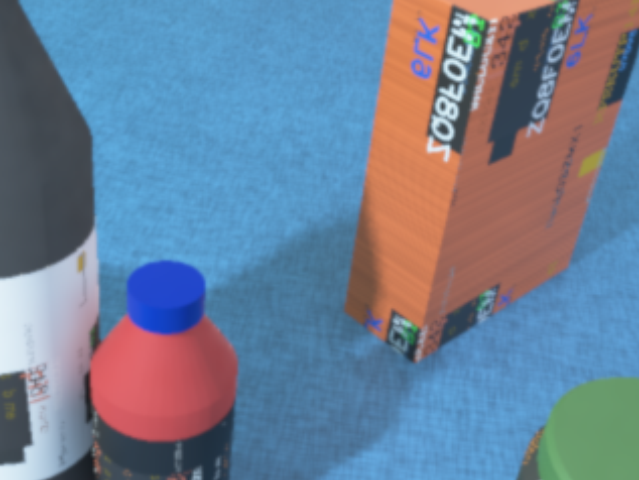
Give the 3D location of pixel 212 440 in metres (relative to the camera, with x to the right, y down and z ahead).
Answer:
(-0.044, 0.082, 0.374)

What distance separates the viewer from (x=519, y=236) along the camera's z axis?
55.0cm

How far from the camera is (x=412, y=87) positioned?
462 millimetres

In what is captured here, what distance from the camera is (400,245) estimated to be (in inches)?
19.99

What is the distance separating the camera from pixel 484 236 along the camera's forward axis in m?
0.52

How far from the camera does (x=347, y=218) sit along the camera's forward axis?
25.78 inches

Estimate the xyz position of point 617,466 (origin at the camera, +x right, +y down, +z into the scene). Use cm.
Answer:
(9.2, 7.0, 27.7)

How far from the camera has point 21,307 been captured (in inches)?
13.19

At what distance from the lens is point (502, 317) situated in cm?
58.0

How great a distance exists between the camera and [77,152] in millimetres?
326

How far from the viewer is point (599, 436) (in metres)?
0.29
